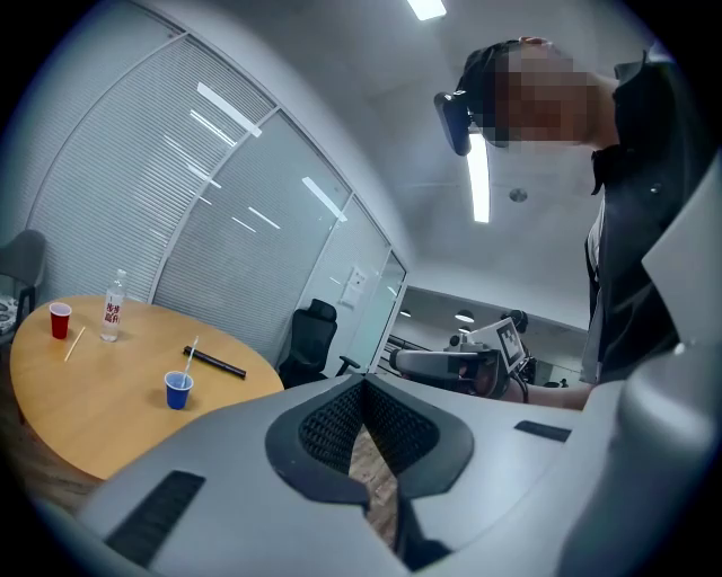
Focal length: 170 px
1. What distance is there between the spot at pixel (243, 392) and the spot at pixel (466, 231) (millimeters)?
approx 3314 mm
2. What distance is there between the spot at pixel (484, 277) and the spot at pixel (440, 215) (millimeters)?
approx 1379 mm
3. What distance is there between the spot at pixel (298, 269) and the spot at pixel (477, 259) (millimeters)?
approx 3143 mm
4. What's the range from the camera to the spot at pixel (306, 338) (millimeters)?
About 1542 mm from the camera.
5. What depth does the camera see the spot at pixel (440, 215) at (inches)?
I'd estimate 99.8 in.
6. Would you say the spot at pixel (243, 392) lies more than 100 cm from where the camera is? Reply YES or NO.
NO
